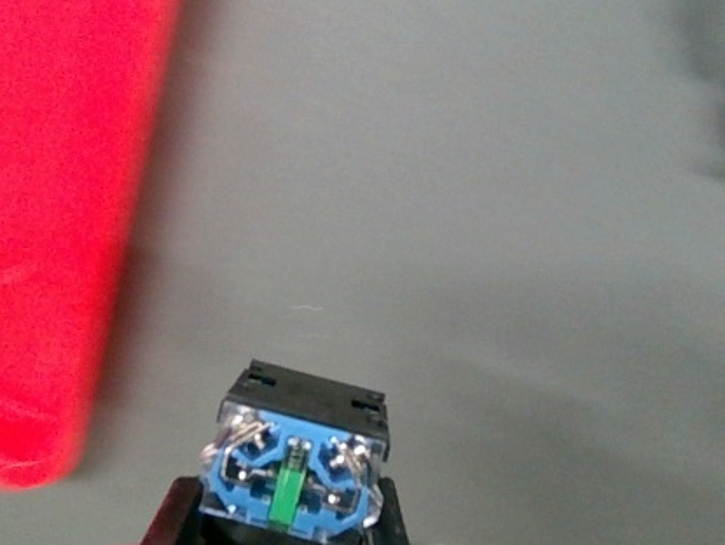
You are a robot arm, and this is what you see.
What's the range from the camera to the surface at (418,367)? 30.2 cm
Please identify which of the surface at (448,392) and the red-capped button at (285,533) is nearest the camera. The red-capped button at (285,533)
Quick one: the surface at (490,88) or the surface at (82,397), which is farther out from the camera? The surface at (82,397)
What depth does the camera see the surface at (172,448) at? 33.6 cm
